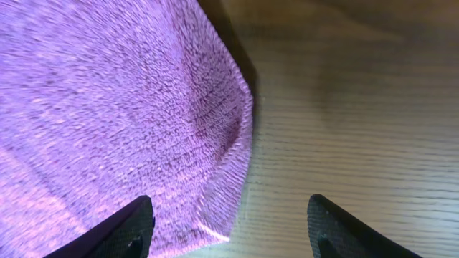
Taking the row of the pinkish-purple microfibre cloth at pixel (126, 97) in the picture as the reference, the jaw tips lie below it.
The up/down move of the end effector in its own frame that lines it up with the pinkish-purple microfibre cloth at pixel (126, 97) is 34 millimeters up.
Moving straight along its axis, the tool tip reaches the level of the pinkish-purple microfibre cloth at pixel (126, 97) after 48 millimeters.
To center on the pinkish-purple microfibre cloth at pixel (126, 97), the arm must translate left.
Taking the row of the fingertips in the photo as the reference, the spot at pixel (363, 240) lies below it.
